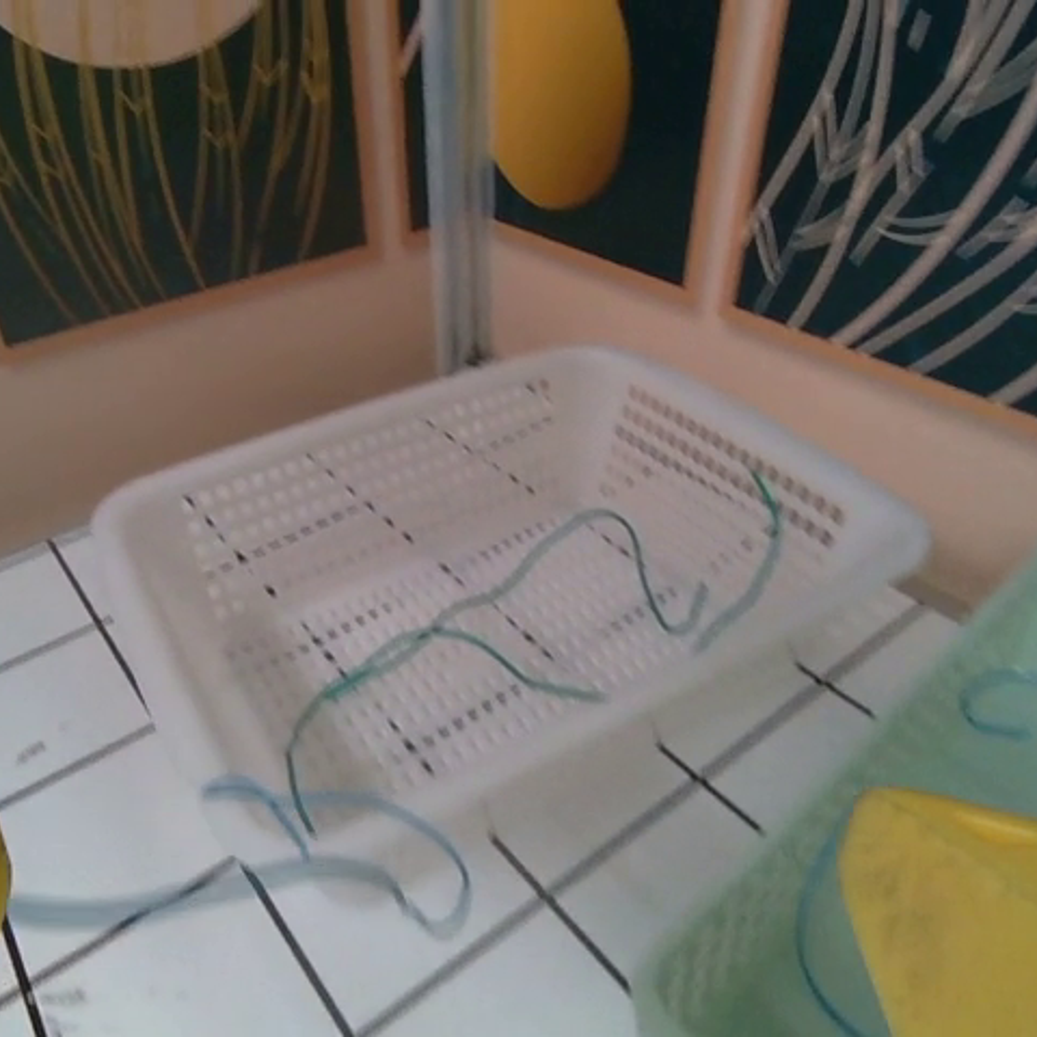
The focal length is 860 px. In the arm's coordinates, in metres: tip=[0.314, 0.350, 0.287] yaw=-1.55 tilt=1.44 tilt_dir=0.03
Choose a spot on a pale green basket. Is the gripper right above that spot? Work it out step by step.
Pale green basket: pixel (722, 977)
Going straight down, the gripper lands: below the image
Error right in the image ≈ 0.104 m
Error up in the image ≈ 0.113 m
Image right, in the arm's axes = (cos(yaw), sin(yaw)) = (cos(-1.55), sin(-1.55)) = (0.021, -1.000)
Image up, in the arm's axes = (-sin(yaw), cos(yaw)) = (1.000, 0.021)
Move = error right × image right + error up × image up = 0.104 × (0.021, -1.000) + 0.113 × (1.000, 0.021) = (0.115, -0.102) m
Goal = tip + move = (0.314, 0.350) + (0.115, -0.102) = (0.429, 0.248) m
Distance to move = √(0.115² + (-0.102)²) = 0.154 m
Lined up (within 0.02 m)? 0.154 ≥ 0.02, so no
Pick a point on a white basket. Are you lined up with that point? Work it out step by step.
White basket: pixel (277, 556)
Going straight down, the gripper lands: below the image
Error right in the image ≈ -0.093 m
Error up in the image ≈ 0.364 m
Image right, in the arm's axes = (cos(yaw), sin(yaw)) = (cos(-1.55), sin(-1.55)) = (0.021, -1.000)
Image up, in the arm's axes = (-sin(yaw), cos(yaw)) = (1.000, 0.021)
Move = error right × image right + error up × image up = -0.093 × (0.021, -1.000) + 0.364 × (1.000, 0.021) = (0.362, 0.101) m
Goal = tip + move = (0.314, 0.350) + (0.362, 0.101) = (0.676, 0.451) m
Distance to move = √(0.362² + 0.101²) = 0.376 m
Lined up (within 0.02 m)? 0.376 ≥ 0.02, so no
